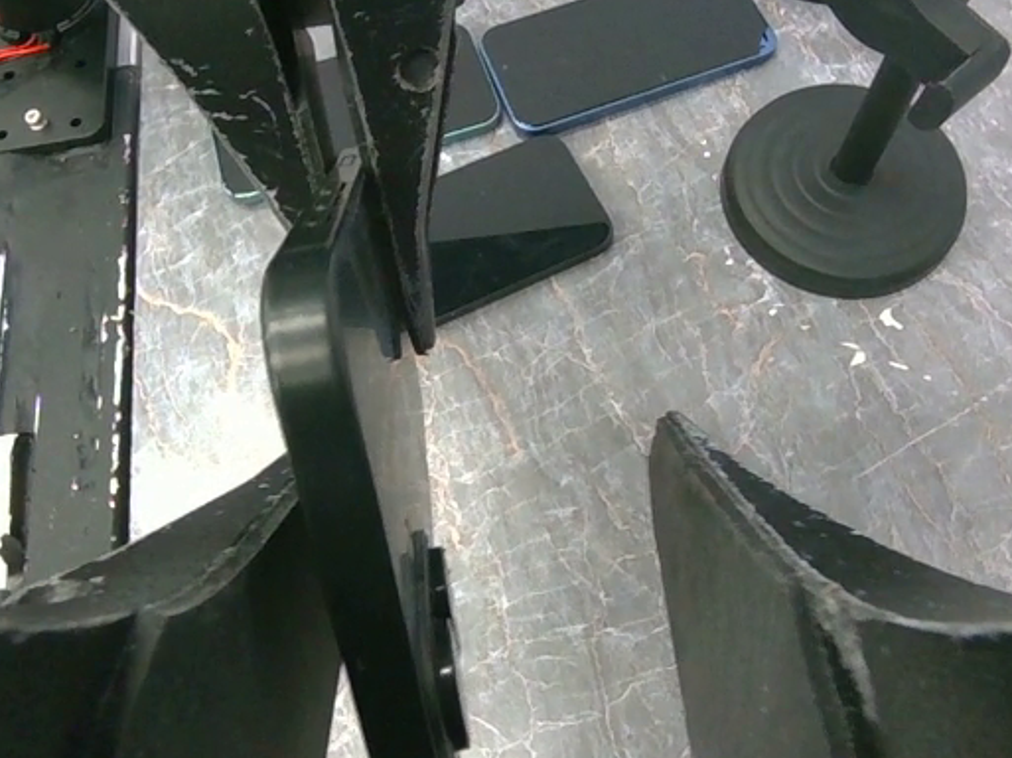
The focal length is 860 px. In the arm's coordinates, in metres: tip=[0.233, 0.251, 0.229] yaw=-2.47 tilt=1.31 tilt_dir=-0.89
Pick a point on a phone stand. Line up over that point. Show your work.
Phone stand: pixel (843, 186)
Going straight down, the gripper lands at: (535, 591)
Gap right in the image ≈ 0.144 m
Gap up in the image ≈ 0.176 m
Image right, in the arm's axes = (cos(yaw), sin(yaw)) = (cos(-2.47), sin(-2.47)) = (-0.783, -0.622)
Image up, in the arm's axes = (-sin(yaw), cos(yaw)) = (0.622, -0.783)
Move = gap right × image right + gap up × image up = 0.144 × (-0.783, -0.622) + 0.176 × (0.622, -0.783) = (-0.003, -0.227) m
Goal = tip + move = (0.233, 0.251) + (-0.003, -0.227) = (0.230, 0.024) m
Distance to move = √((-0.003)² + (-0.227)²) = 0.227 m
Lined up before moving (within 0.02 m)? 0.227 ≥ 0.02, so no
